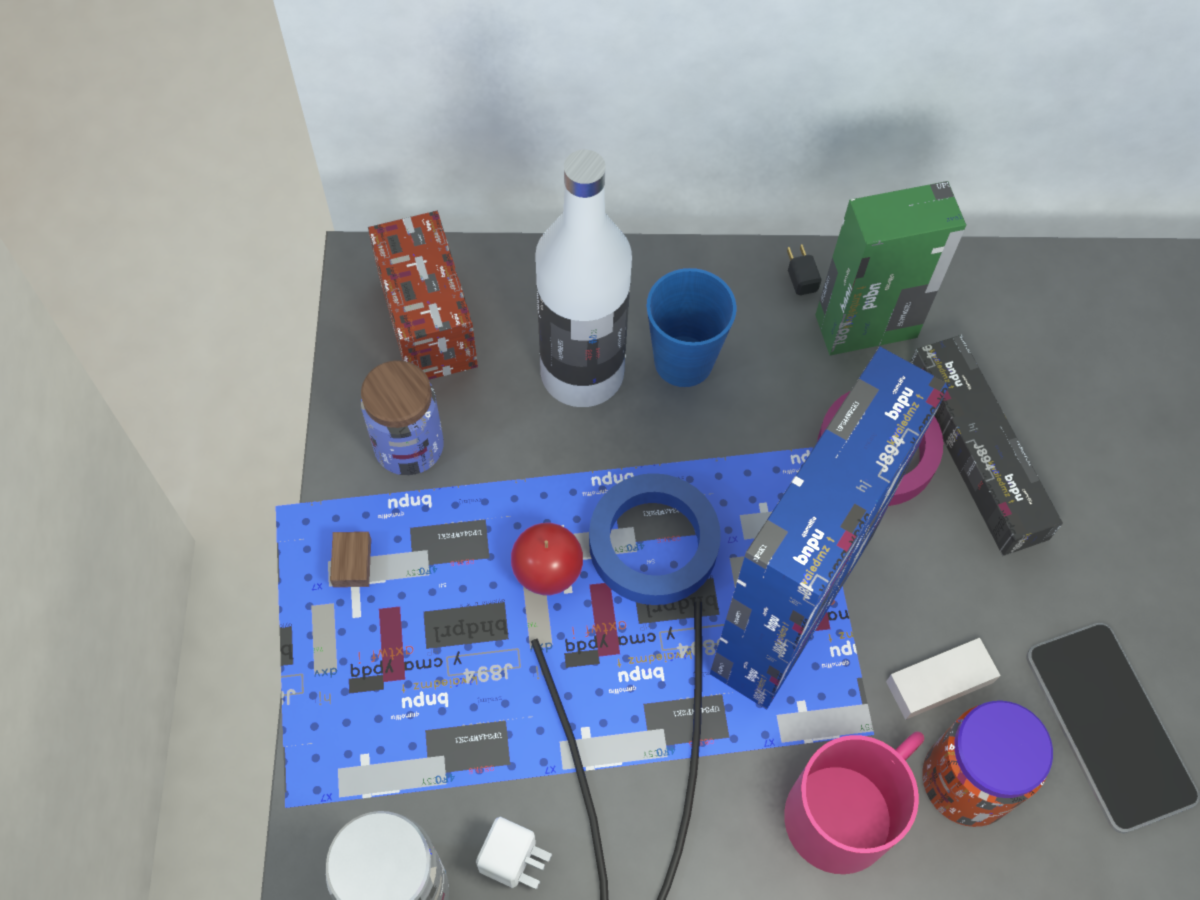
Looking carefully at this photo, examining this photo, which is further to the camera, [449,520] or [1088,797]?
[449,520]

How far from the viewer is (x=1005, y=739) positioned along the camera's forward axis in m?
1.031

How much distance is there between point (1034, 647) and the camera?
1.170m

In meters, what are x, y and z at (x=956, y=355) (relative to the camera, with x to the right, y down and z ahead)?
(0.315, -0.083, 1.252)

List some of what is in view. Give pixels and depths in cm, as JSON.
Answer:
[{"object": "plug", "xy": [804, 273], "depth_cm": 130.6}, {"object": "box", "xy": [424, 294], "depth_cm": 122.3}]

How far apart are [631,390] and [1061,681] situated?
44.1 cm

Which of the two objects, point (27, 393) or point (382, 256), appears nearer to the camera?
point (382, 256)

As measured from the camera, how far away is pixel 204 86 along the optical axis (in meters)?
2.445

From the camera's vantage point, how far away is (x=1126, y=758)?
1.131 m

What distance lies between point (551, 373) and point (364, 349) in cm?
18.2

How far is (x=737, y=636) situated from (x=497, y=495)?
278mm

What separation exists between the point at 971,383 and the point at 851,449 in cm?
33.7

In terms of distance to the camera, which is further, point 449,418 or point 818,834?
point 449,418

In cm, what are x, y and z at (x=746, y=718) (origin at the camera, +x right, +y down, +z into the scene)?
(11.9, 21.7, 114.8)

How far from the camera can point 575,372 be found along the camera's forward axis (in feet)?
3.973

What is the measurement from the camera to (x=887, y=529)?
4.009 feet

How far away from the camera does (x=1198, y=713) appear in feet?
3.794

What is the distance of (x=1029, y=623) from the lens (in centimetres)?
118.7
